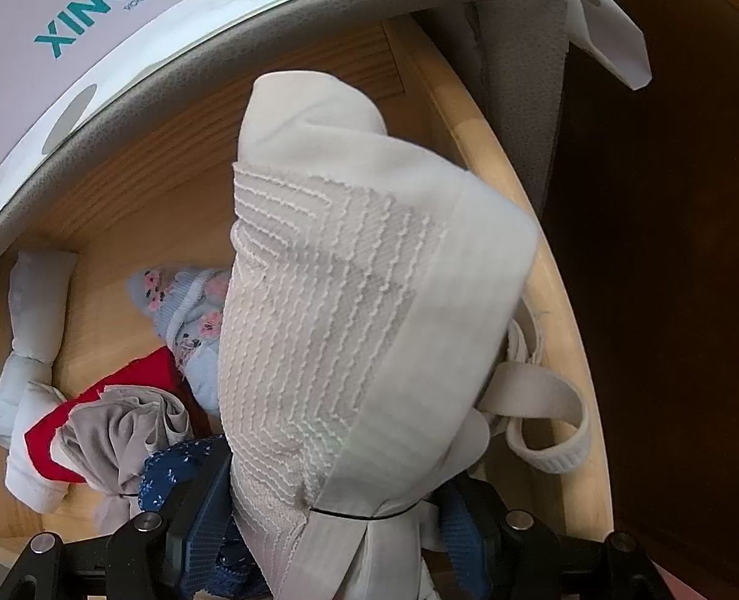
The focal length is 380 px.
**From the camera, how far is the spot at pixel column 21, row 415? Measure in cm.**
Approx. 17.9 centimetres.

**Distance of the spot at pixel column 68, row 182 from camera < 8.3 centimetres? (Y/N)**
N.

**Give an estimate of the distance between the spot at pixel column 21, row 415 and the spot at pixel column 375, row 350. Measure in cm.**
Approx. 29.2 centimetres.

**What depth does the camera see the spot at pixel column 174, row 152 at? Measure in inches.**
Approx. 10.6 inches.

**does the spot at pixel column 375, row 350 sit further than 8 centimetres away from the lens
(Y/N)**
N.

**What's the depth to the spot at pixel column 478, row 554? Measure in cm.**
Approx. 6.4 centimetres.

